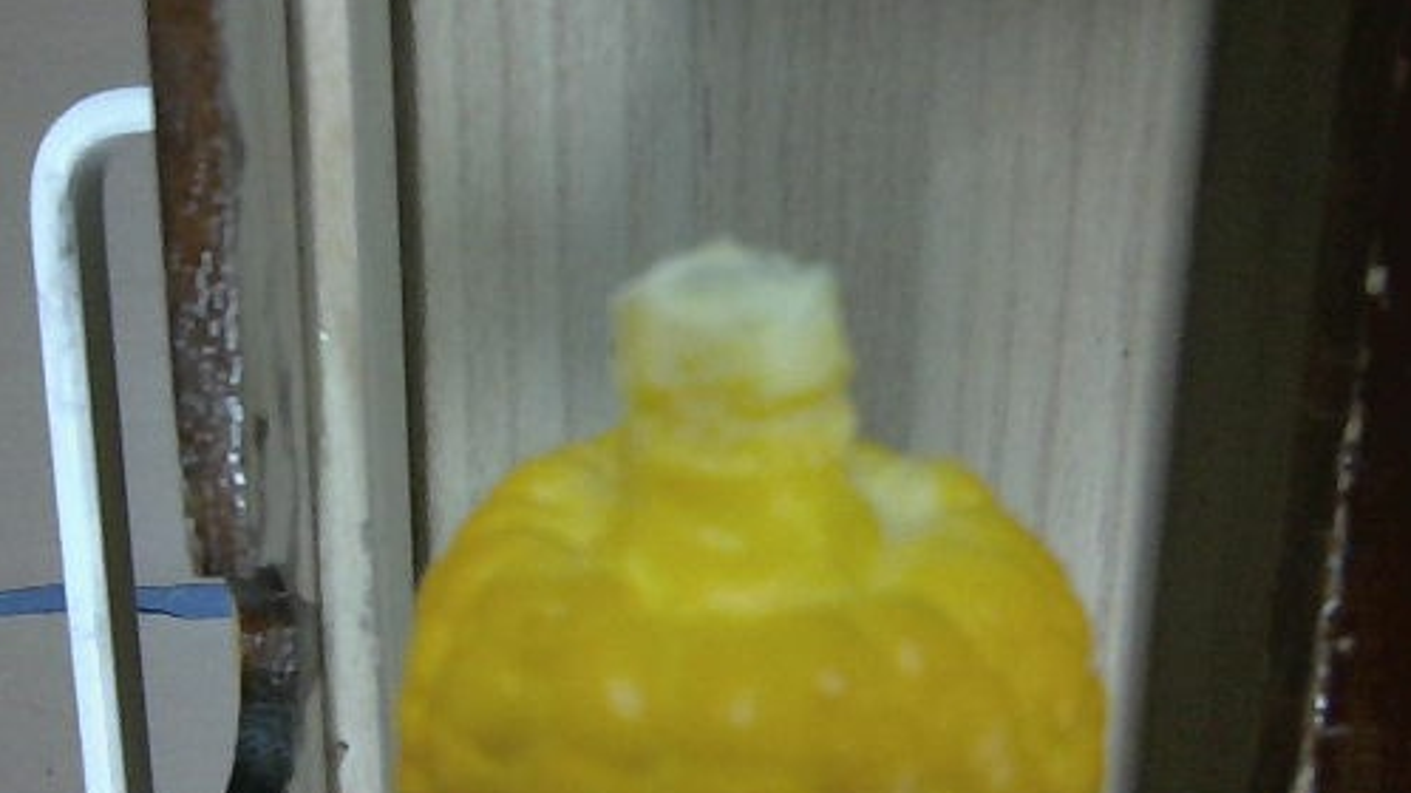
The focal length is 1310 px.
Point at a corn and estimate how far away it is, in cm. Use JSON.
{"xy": [752, 689], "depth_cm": 9.8}
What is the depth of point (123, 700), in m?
0.226
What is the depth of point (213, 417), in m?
0.174
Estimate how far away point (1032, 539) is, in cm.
11.7
